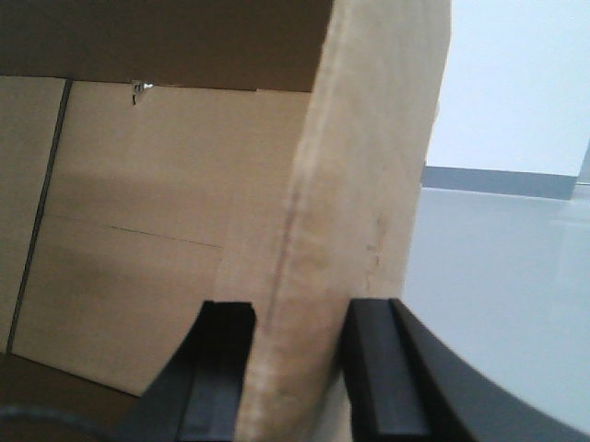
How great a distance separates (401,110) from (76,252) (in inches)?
14.28

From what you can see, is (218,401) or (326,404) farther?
(326,404)

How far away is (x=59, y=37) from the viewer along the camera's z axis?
0.333 m

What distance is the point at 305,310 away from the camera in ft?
0.270

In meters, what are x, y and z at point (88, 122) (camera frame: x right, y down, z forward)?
(-0.192, -0.078, 0.427)

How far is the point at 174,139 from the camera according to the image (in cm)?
39.6

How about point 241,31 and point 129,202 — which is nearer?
point 241,31

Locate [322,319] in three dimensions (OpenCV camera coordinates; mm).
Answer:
(6, 22, 89)

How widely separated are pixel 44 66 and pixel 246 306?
15.74 inches

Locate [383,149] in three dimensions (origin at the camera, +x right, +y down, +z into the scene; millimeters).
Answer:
(24, -15, 123)

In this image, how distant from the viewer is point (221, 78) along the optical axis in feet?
1.183

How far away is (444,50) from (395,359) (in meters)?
0.180

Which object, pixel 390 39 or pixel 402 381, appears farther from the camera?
pixel 390 39

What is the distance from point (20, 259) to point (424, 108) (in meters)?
0.407

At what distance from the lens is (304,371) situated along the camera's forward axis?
3.34 inches

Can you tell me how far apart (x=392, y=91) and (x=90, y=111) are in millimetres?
378

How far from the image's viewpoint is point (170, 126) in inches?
15.72

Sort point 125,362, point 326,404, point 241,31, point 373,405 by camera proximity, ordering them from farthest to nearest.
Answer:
point 125,362 → point 241,31 → point 326,404 → point 373,405

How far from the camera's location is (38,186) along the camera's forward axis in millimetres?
433

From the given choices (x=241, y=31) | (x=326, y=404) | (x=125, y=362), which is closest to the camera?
(x=326, y=404)

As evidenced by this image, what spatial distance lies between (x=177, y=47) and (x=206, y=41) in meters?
0.031

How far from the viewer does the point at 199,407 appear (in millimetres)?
74

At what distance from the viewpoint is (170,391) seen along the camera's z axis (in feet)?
0.251
